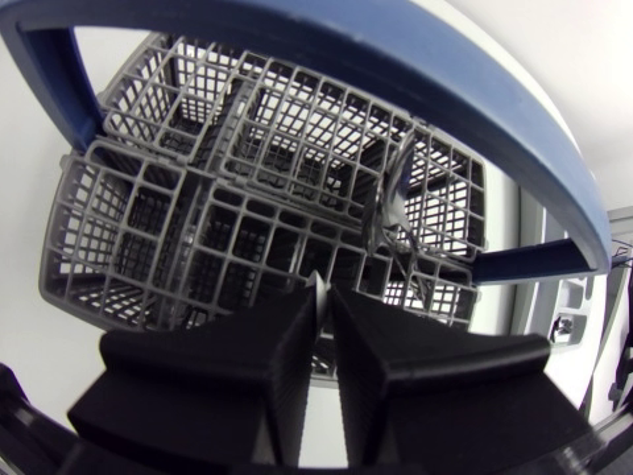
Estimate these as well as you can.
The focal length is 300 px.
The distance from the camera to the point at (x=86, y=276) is 119 mm.
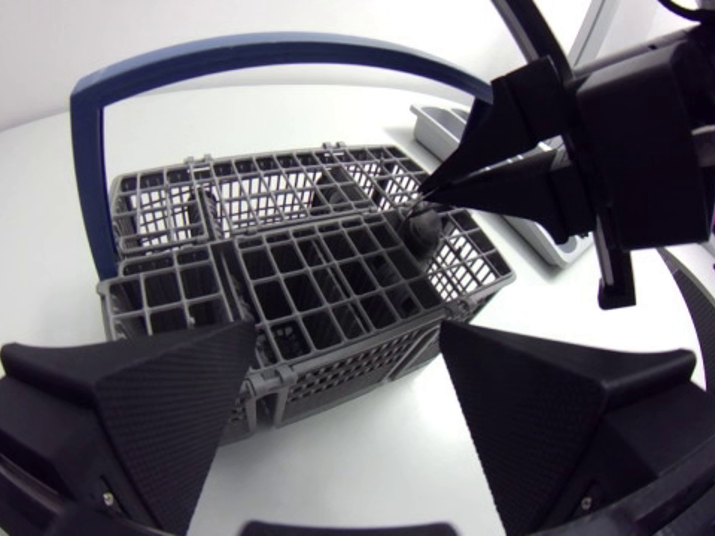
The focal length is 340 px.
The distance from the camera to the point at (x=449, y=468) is 221 mm.
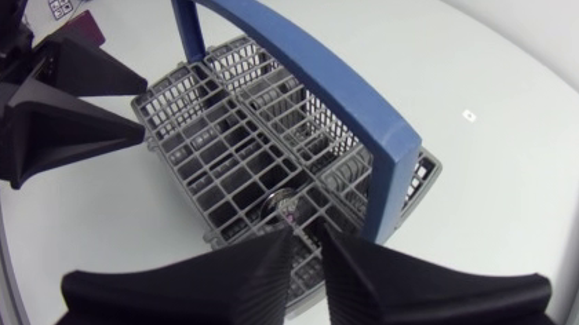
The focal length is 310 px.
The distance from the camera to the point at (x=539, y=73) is 415 mm.
